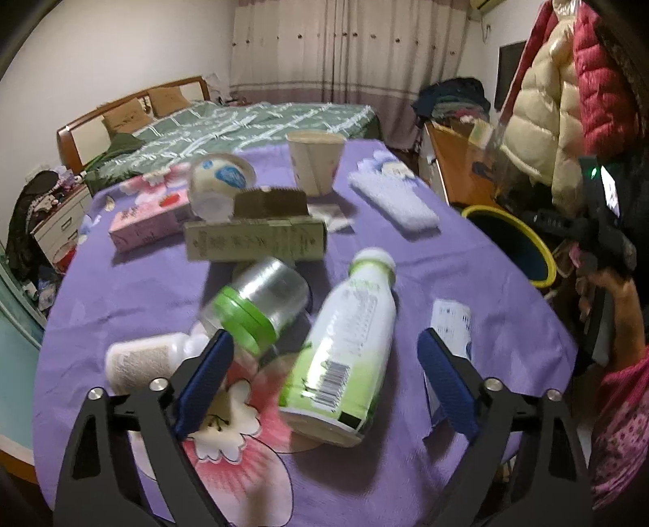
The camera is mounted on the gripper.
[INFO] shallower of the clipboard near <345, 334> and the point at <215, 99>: Can't see any clipboard.
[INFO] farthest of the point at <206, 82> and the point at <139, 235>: The point at <206, 82>.
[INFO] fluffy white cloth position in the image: <394, 199>
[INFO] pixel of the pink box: <146, 223>
